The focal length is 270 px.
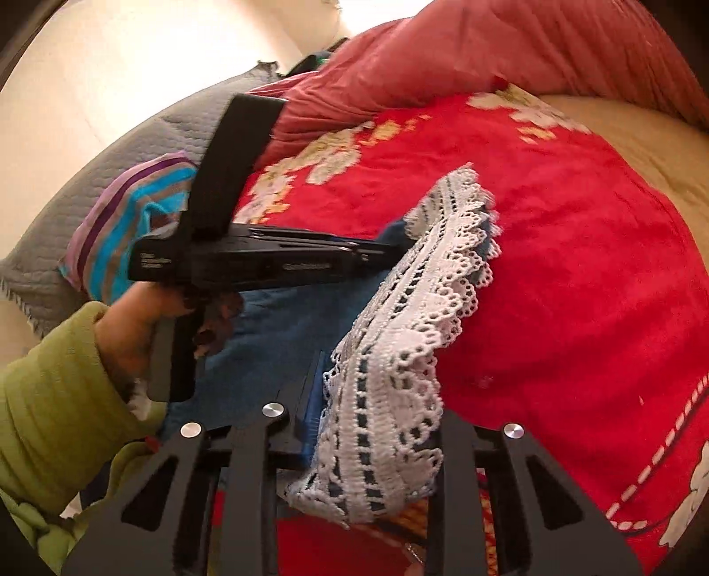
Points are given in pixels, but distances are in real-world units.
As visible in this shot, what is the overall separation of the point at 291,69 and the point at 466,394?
2.283 m

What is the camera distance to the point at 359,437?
6.9 centimetres

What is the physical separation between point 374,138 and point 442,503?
0.512 meters

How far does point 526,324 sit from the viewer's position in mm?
112

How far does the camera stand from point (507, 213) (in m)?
0.167

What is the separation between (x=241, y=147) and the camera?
10.9cm

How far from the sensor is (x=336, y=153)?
0.481m

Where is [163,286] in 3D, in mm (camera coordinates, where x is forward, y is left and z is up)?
(119, 100, 3)

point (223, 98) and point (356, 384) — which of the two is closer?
point (356, 384)

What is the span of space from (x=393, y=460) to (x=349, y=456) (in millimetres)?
12

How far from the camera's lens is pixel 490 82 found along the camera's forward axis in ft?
1.152

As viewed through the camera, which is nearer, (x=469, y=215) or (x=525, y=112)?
(x=469, y=215)

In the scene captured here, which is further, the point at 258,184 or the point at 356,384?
the point at 258,184

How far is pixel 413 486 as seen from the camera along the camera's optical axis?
60mm

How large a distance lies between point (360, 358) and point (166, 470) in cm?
6.9

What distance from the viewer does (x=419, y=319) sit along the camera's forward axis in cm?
9.2

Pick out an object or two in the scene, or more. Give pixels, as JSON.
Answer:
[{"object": "striped cloth", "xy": [120, 222]}, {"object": "green sleeve", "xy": [58, 408]}]

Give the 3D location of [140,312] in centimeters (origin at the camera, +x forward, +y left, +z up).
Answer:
(11.9, 11.9, -1.1)
